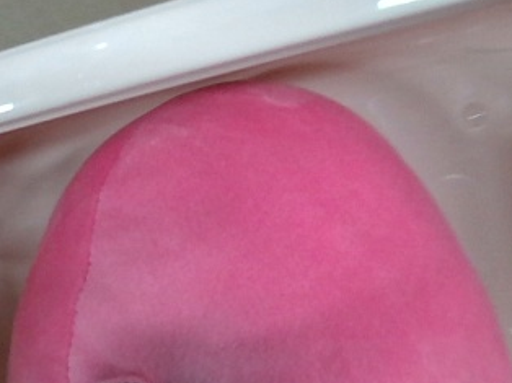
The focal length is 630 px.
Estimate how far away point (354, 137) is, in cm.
19.2
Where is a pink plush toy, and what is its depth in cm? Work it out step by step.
Position in the image: (247, 259)
Endpoints: (13, 344), (494, 318)
Size in pixels = √((494 - 13)² + (344 - 318)²) = 482 px
Physical size ≈ 13.9 cm
Depth = focal length × physical size / size in pixels = 630 × 13.9 / 482 = 18.2 cm
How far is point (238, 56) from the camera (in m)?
0.107
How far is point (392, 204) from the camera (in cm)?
18.2
